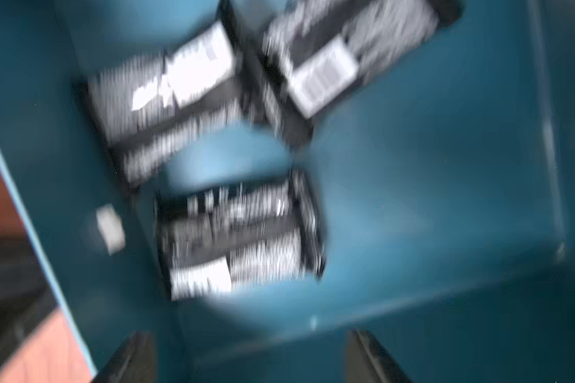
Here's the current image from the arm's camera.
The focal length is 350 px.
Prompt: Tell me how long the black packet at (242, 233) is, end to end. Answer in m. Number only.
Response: 0.075

